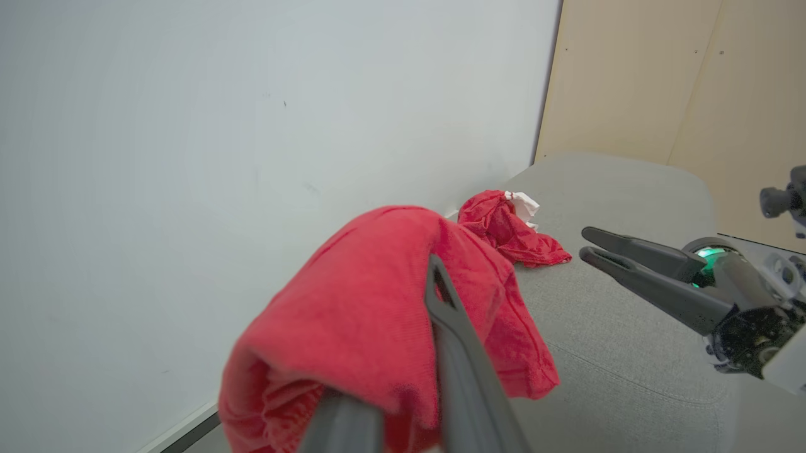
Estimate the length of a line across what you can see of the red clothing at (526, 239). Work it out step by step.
Actual span ~ 18.3 cm
Endpoints: (470, 199), (558, 263)
Apparent span = sqrt((558 - 470)**2 + (263 - 199)**2) = 109 px
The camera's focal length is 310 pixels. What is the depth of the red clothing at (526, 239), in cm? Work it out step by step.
Distance = focal length * actual span / apparent span = 310 * 18.3 / 109 = 52.0 cm
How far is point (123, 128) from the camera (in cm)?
39.6
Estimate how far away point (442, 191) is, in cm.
106.9
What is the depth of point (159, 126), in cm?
42.7
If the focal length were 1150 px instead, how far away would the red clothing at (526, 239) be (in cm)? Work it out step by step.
Distance = focal length * actual span / apparent span = 1150 * 18.3 / 109 = 193.1 cm
